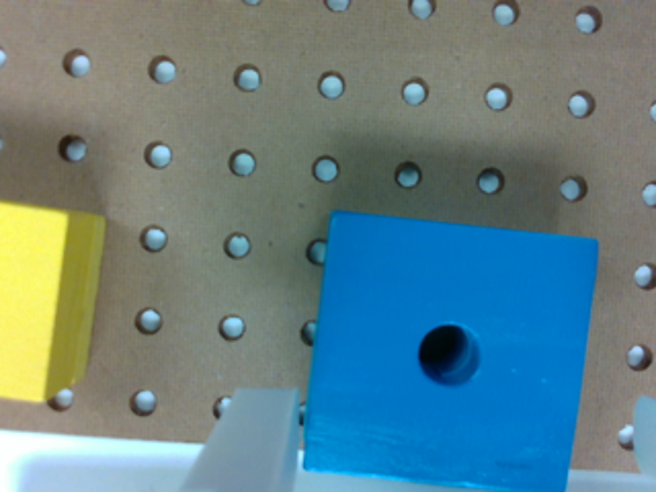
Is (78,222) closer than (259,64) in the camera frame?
Yes

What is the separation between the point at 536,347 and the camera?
6.44 inches

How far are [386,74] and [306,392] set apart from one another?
100mm

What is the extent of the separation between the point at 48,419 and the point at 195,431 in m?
0.045

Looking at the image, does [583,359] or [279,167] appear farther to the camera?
[279,167]

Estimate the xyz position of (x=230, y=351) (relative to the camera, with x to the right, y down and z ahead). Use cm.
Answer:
(-3.0, 3.3, 19.4)

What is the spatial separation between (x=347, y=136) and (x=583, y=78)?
0.240 feet

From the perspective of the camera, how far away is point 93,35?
0.619 ft

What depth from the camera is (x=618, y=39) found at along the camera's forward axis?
0.192 m

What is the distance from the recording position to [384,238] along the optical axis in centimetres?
16.1

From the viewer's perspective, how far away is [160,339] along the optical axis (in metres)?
0.193

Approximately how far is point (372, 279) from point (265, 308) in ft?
0.149

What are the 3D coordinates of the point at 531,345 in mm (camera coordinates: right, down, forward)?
(52, 26, 163)

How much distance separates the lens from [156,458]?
0.196 m

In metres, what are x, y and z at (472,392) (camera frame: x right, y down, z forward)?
(0.037, 0.038, 0.163)

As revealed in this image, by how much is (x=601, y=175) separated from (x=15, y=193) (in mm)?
177

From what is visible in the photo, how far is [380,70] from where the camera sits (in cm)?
19.1

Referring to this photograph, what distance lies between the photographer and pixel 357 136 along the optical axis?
19.1 cm

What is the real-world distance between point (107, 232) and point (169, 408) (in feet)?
0.187

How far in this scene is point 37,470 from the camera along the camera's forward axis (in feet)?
0.643

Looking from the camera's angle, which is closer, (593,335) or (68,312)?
(68,312)
